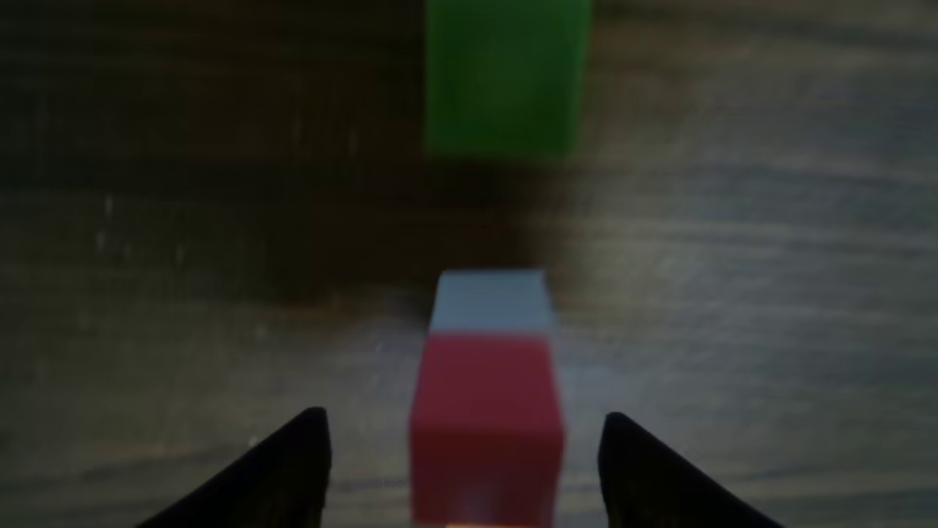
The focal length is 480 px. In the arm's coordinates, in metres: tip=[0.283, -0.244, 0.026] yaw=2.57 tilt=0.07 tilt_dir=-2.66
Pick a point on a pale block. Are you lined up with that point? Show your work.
Pale block: at (494, 302)
Spot straight below the gripper: (459, 441)
Gap right in the picture ≈ 0.008 m
Gap up in the picture ≈ 0.019 m
Picture right, in the arm's axes = (cos(yaw), sin(yaw)) = (cos(2.57), sin(2.57)) = (-0.841, 0.541)
Picture up, in the arm's axes = (-sin(yaw), cos(yaw)) = (-0.541, -0.841)
Move = gap right * picture right + gap up * picture up = 0.008 * (-0.841, 0.541) + 0.019 * (-0.541, -0.841) = (-0.017, -0.012) m
New position = tip + move = (0.283, -0.244) + (-0.017, -0.012) = (0.266, -0.256) m
Length of the move = sqrt((-0.017)^2 + (-0.012)^2) = 0.021 m
Lined up (within 0.02 m)? 0.021 >= 0.02, so no
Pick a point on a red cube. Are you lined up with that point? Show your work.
Red cube: at (484, 431)
Spot straight below the gripper: (459, 441)
Gap right in the picture ≈ 0.005 m
Gap up in the picture ≈ 0.016 m
Picture right, in the arm's axes = (cos(yaw), sin(yaw)) = (cos(2.57), sin(2.57)) = (-0.841, 0.541)
Picture up, in the arm's axes = (-sin(yaw), cos(yaw)) = (-0.541, -0.841)
Move = gap right * picture right + gap up * picture up = 0.005 * (-0.841, 0.541) + 0.016 * (-0.541, -0.841) = (-0.013, -0.011) m
New position = tip + move = (0.283, -0.244) + (-0.013, -0.011) = (0.270, -0.255) m
Length of the move = sqrt((-0.013)^2 + (-0.011)^2) = 0.017 m
Lined up (within 0.02 m)? 0.017 < 0.02, so yes
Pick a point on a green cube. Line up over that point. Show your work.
Green cube: at (499, 74)
Spot straight below the gripper: (459, 441)
Gap right in the picture ≈ 0.007 m
Gap up in the picture ≈ 0.069 m
Picture right, in the arm's axes = (cos(yaw), sin(yaw)) = (cos(2.57), sin(2.57)) = (-0.841, 0.541)
Picture up, in the arm's axes = (-sin(yaw), cos(yaw)) = (-0.541, -0.841)
Move = gap right * picture right + gap up * picture up = 0.007 * (-0.841, 0.541) + 0.069 * (-0.541, -0.841) = (-0.043, -0.054) m
New position = tip + move = (0.283, -0.244) + (-0.043, -0.054) = (0.240, -0.298) m
Length of the move = sqrt((-0.043)^2 + (-0.054)^2) = 0.069 m
Lined up already (within 0.02 m)? 0.069 >= 0.02, so no
